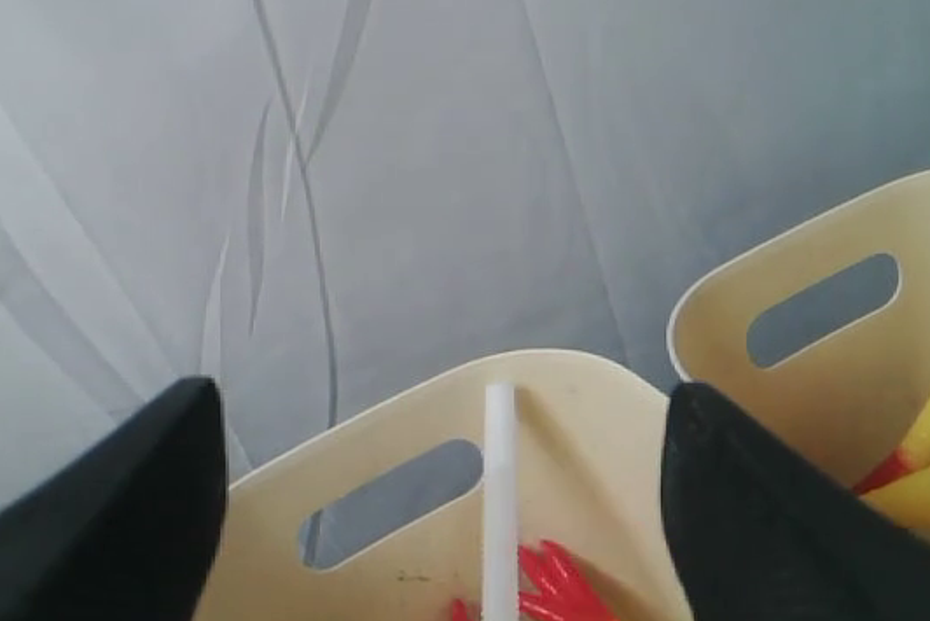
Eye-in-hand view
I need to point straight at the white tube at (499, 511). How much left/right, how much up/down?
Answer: right by 2.0 cm, then down by 13.0 cm
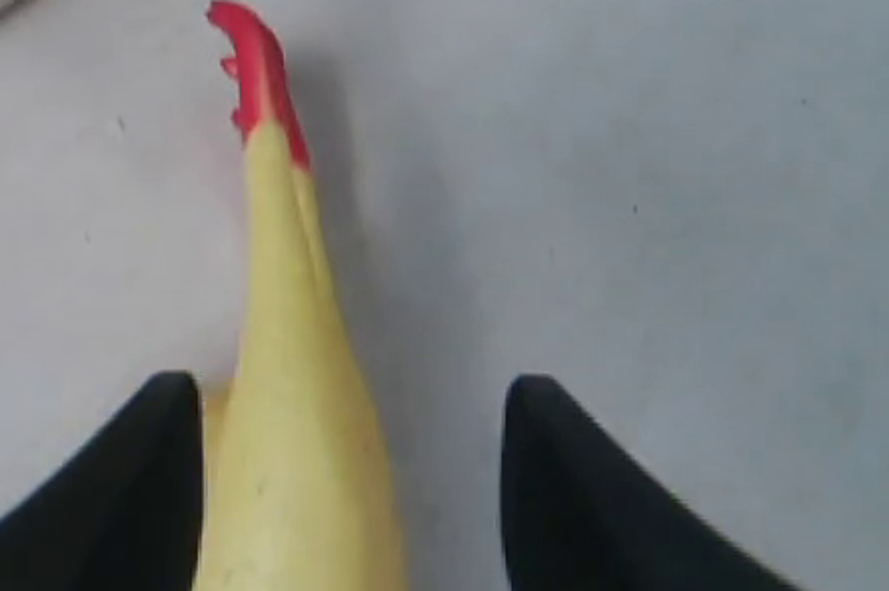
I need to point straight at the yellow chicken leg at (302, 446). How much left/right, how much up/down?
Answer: left by 1.1 cm, then down by 5.8 cm
